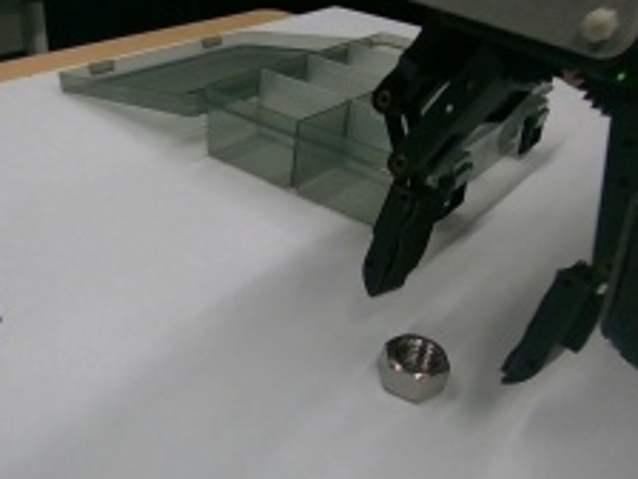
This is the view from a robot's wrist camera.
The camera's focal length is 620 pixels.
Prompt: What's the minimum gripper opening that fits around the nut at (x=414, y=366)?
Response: roughly 2.3 cm

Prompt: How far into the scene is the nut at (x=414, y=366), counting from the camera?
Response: Depth: 20.3 cm.

